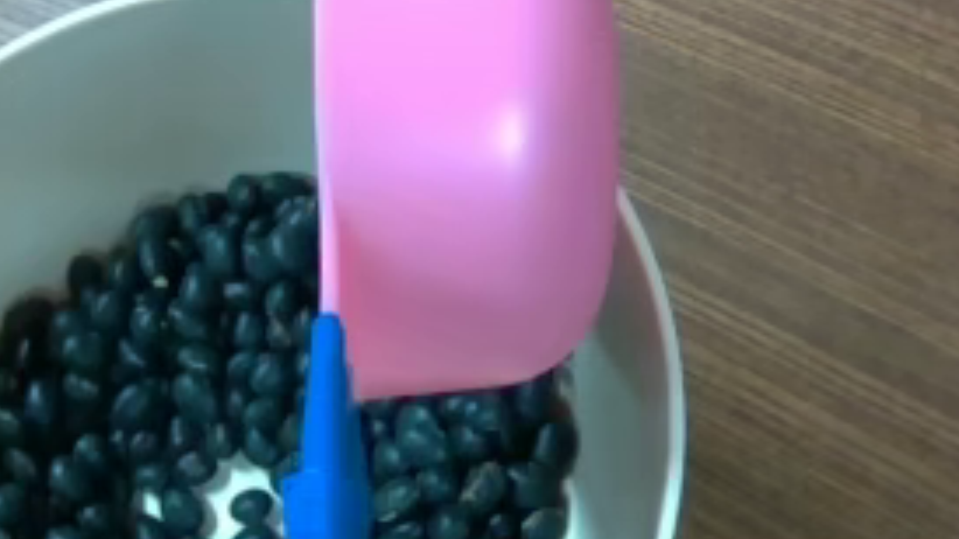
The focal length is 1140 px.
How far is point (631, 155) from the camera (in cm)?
28.9
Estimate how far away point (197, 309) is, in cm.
24.2
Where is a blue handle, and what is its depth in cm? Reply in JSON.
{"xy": [327, 491], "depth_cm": 9.5}
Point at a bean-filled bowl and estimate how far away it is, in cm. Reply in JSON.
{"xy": [29, 369], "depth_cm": 24.8}
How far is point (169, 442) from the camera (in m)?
0.247
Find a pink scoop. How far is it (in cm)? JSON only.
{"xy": [467, 26], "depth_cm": 13.0}
